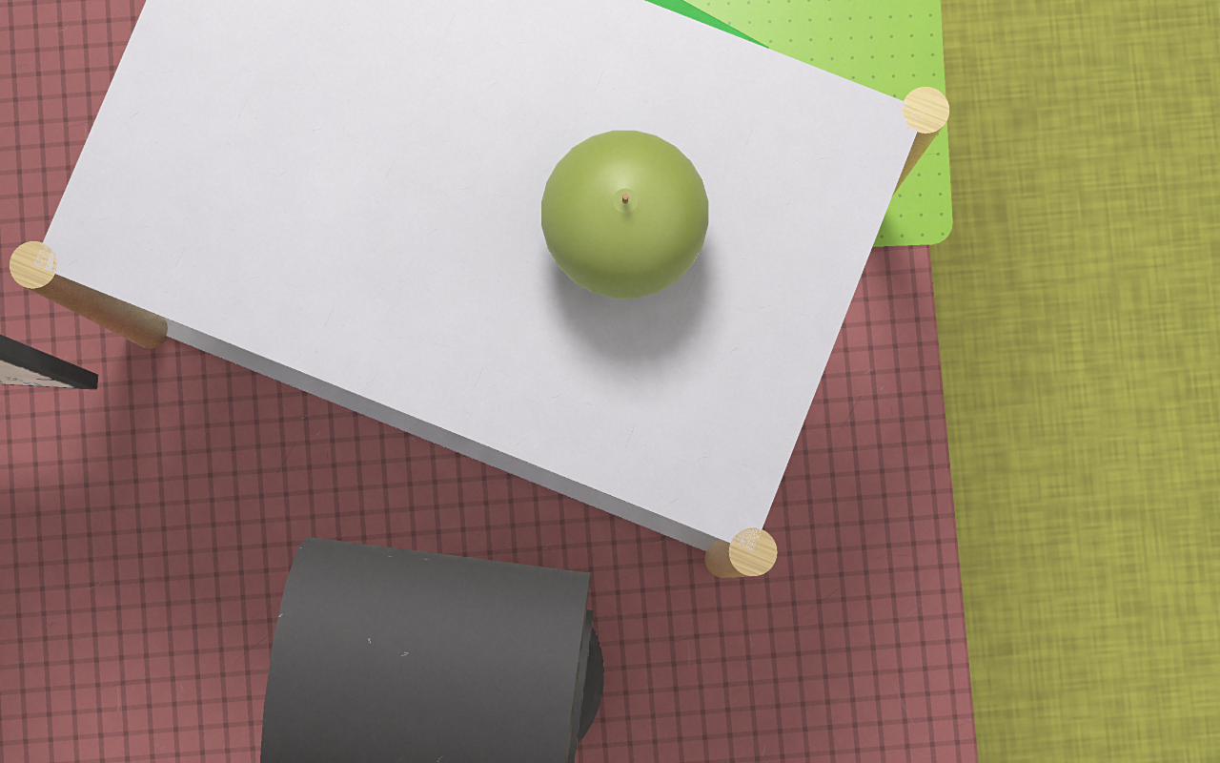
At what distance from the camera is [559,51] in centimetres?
97.6

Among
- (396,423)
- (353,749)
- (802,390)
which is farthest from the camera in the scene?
(396,423)

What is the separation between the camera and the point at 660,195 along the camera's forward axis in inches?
35.58

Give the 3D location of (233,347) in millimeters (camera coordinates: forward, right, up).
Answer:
(1207, -212, 19)

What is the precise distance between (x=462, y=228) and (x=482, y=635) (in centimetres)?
35.3

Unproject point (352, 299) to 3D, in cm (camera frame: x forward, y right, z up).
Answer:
(96.6, -11.6, 3.7)

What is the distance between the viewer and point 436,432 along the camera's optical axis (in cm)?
120.2

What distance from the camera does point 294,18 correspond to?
978 mm

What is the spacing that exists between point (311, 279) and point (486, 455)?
10.18 inches

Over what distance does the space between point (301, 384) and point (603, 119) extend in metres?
0.312

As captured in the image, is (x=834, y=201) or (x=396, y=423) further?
(x=396, y=423)

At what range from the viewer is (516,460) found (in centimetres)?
120.1

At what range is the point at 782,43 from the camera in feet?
4.031

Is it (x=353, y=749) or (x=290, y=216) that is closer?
(x=353, y=749)

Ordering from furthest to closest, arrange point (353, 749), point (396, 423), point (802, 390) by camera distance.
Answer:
1. point (396, 423)
2. point (802, 390)
3. point (353, 749)

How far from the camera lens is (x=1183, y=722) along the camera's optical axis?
5.966 feet

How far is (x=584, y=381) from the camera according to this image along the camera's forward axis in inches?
37.88

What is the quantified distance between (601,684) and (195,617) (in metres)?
0.232

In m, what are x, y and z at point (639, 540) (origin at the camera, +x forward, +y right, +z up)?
(1.202, 0.016, -0.089)

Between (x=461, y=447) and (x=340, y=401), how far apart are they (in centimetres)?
7.3

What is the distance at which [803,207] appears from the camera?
38.17 inches

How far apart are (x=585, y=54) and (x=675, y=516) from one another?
213 mm
